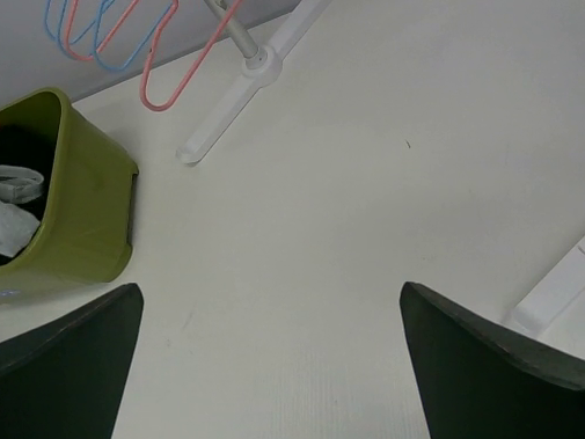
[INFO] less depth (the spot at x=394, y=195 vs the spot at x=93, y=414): the spot at x=93, y=414
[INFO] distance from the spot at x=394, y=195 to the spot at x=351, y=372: 20.9 centimeters
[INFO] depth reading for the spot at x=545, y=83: 51.4 centimeters
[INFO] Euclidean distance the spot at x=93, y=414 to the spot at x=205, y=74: 72.1 centimeters
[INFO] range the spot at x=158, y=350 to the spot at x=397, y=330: 32.4 centimeters
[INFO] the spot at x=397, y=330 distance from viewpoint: 48.0 centimeters
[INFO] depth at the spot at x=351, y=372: 48.3 centimeters
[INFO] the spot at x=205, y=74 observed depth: 76.1 centimeters
